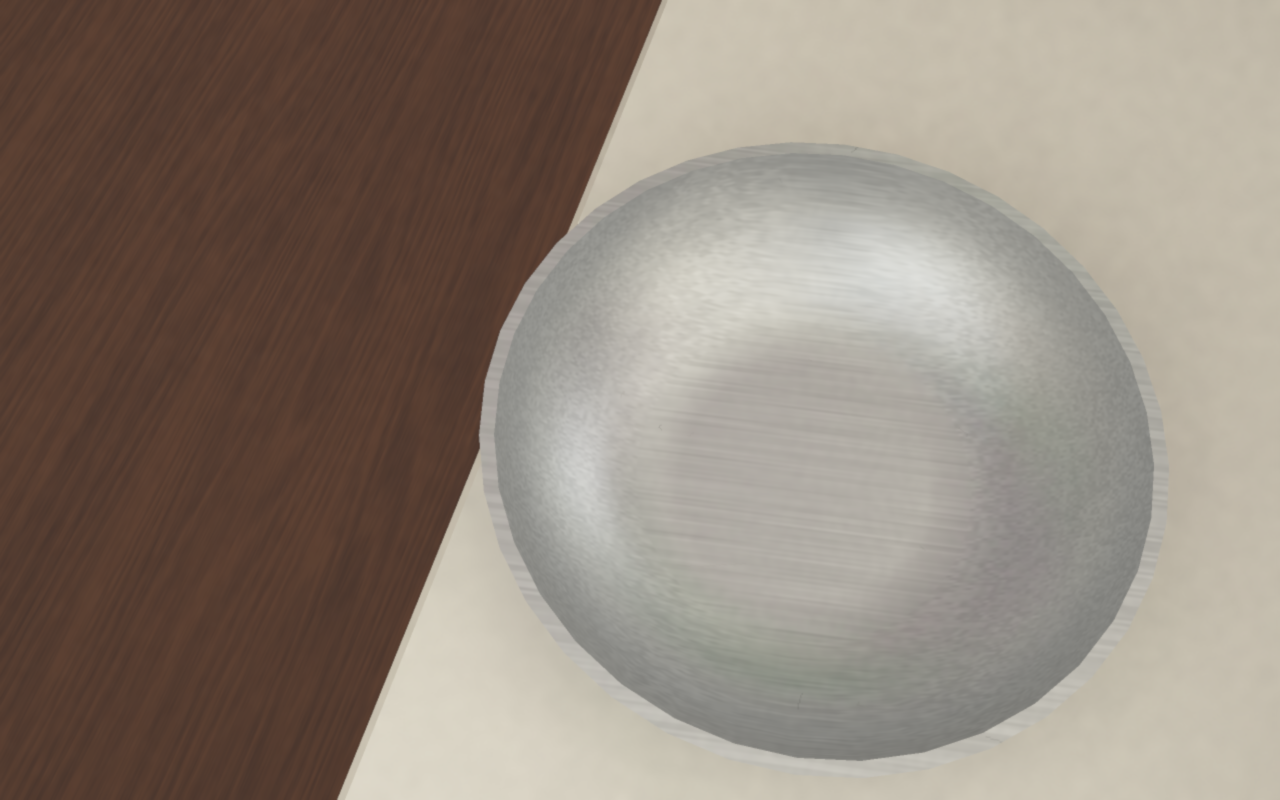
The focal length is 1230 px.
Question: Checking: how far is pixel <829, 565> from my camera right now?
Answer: 269 mm

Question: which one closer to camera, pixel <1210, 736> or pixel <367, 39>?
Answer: pixel <1210, 736>

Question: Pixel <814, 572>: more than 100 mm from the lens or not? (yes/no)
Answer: yes

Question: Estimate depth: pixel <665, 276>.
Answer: 287 mm

